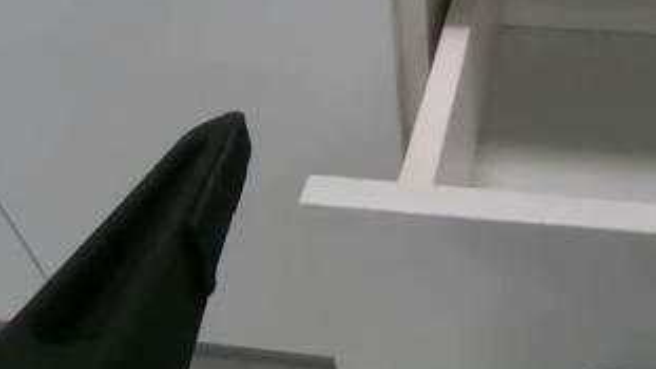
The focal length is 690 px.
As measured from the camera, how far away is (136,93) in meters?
0.525

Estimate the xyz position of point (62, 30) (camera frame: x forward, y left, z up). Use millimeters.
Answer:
(507, 174, 104)

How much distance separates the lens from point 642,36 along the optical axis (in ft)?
1.940

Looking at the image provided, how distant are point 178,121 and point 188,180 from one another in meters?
0.427

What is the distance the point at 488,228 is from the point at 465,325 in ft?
0.215

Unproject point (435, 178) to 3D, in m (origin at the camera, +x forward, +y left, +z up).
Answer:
(0.343, -0.054, 0.003)

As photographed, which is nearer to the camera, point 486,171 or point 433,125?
point 433,125

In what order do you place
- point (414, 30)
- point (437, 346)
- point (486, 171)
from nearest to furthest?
point (437, 346) → point (414, 30) → point (486, 171)

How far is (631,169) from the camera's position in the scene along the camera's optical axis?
1.623ft

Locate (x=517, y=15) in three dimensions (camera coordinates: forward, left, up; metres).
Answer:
(0.620, -0.176, 0.157)

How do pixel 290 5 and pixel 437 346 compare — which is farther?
pixel 290 5

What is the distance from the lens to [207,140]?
4.87 inches

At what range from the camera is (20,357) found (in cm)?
8.4

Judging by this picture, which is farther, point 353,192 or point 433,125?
point 433,125

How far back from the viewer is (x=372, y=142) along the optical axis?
494mm

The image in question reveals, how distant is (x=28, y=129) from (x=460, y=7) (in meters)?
0.349

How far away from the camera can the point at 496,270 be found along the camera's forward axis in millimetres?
285

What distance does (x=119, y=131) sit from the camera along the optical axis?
55.5 cm

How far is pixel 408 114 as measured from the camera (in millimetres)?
476

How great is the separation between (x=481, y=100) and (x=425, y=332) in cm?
25.1

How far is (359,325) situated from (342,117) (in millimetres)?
192

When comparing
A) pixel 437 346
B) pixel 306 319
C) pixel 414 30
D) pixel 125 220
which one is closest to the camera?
pixel 125 220

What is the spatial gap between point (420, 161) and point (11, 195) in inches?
16.72
